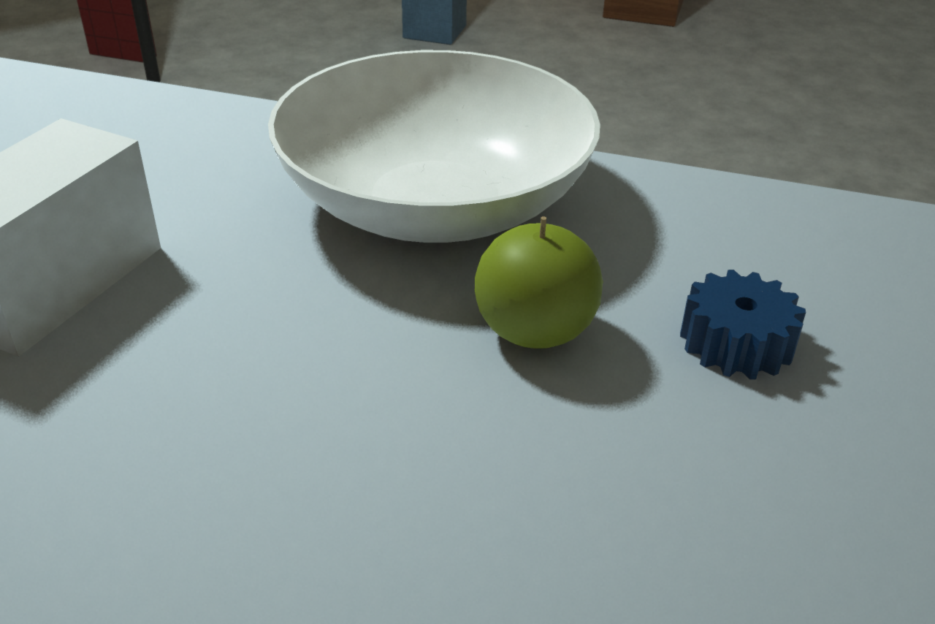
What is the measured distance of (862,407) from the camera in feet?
1.44

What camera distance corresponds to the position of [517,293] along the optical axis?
1.422ft

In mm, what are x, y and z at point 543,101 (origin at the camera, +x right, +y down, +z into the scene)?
(46, -127, 591)

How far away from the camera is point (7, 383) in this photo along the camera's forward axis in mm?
442

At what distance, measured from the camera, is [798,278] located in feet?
1.70

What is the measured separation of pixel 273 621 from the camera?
1.140 feet

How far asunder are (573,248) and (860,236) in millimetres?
204

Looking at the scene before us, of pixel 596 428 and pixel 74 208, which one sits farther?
pixel 74 208

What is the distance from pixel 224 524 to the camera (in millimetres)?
381

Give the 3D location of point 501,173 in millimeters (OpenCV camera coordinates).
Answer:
(20, -83, 586)

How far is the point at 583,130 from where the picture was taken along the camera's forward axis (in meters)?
0.56

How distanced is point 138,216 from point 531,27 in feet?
6.48

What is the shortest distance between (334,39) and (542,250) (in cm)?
195.9

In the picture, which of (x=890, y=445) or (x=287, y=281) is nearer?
(x=890, y=445)

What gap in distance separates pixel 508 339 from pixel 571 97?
0.19m

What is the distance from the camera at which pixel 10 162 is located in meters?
0.47

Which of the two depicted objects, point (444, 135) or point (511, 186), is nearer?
point (511, 186)

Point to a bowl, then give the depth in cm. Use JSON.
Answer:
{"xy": [434, 142], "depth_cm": 60.9}
